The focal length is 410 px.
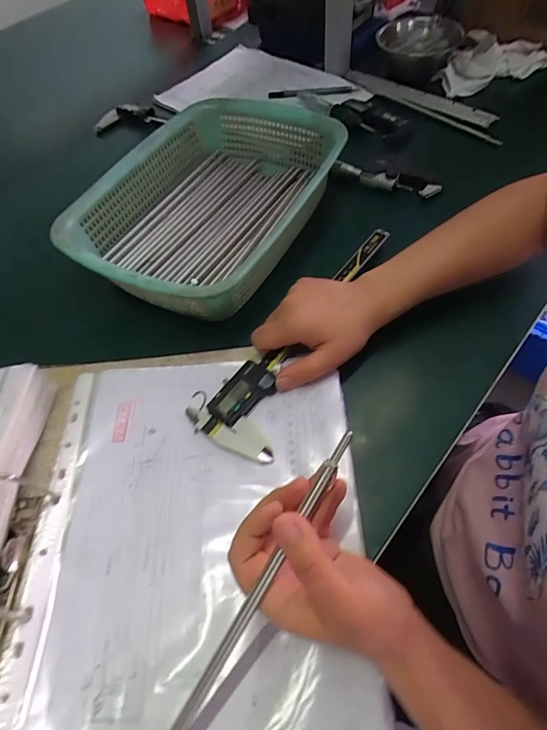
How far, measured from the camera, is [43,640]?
26.9 centimetres

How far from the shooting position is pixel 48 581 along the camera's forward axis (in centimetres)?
28.9

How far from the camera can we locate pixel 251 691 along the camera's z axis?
24.8 cm

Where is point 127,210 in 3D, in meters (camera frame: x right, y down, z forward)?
(-0.168, -0.178, 0.476)

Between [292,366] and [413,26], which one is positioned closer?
[292,366]

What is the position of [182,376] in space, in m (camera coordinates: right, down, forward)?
(-0.081, 0.010, 0.370)

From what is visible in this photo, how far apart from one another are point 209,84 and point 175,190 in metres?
0.325

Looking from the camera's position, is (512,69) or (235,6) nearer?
(512,69)

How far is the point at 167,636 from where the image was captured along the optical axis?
26.9cm

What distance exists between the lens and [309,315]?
35.0 centimetres

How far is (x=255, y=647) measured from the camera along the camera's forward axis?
0.258 meters

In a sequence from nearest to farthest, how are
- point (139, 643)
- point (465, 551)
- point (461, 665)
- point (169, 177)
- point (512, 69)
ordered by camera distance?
1. point (461, 665)
2. point (139, 643)
3. point (465, 551)
4. point (169, 177)
5. point (512, 69)

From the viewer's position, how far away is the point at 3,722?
0.245 meters

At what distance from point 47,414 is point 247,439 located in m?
0.184

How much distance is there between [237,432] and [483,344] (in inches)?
11.02

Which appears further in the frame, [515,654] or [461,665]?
[515,654]

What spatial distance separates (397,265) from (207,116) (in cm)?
33.4

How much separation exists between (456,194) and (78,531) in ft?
2.187

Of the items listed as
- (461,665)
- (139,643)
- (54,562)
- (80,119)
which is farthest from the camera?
(80,119)

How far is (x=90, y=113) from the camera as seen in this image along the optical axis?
1.126m

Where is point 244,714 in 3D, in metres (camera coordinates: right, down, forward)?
(-0.017, 0.206, 0.243)

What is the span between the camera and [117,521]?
0.311 meters

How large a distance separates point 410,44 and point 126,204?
491 millimetres
